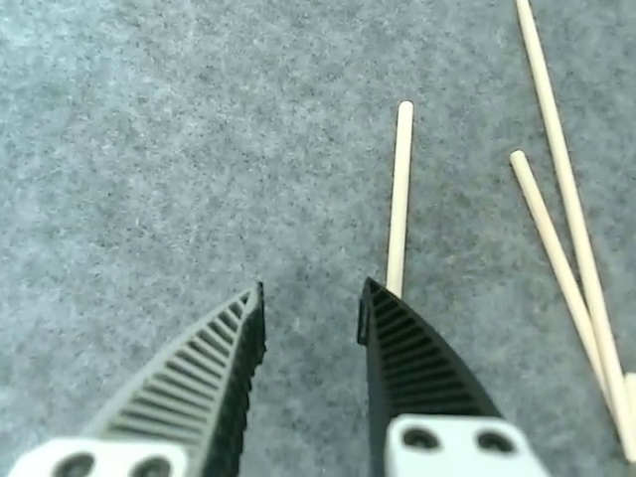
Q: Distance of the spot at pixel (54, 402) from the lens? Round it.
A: Around 15 cm.
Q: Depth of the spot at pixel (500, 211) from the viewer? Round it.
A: Maybe 19 cm.
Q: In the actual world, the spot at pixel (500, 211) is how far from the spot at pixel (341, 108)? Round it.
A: Approximately 8 cm.
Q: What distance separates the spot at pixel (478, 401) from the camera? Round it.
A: Approximately 9 cm.
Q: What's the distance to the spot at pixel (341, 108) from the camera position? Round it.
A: Approximately 18 cm.
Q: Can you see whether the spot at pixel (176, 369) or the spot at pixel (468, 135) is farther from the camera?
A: Probably the spot at pixel (468, 135).
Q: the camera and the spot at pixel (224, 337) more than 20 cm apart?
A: no
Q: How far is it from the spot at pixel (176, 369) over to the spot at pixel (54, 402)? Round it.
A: About 8 cm, straight-line.
